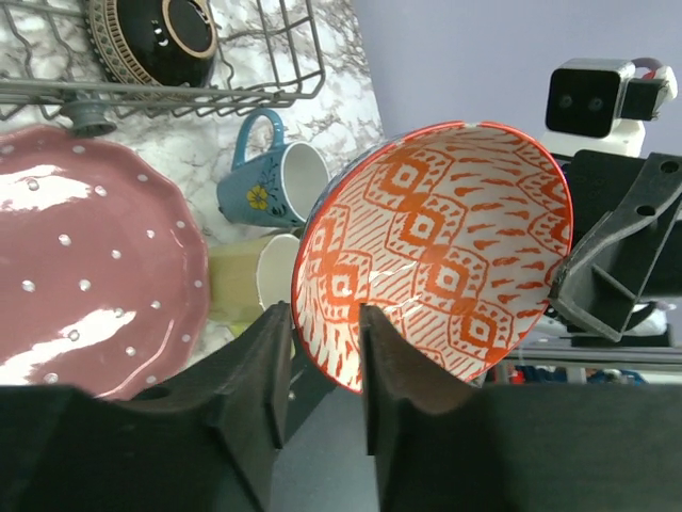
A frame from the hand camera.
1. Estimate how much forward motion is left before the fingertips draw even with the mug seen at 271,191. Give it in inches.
Moving straight along its axis, the tool tip reaches the level of the mug seen at 271,191 after 8.6 in.
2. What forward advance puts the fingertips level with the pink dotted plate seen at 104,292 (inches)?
Looking down the gripper's axis, the fingertips are behind the pink dotted plate seen at 104,292 by 3.5 in.
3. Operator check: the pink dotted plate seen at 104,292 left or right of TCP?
For alignment with the pink dotted plate seen at 104,292, the direction of travel is left.
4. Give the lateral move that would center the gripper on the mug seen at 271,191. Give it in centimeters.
The left/right displacement of the mug seen at 271,191 relative to the tool tip is 6.1 cm to the left.
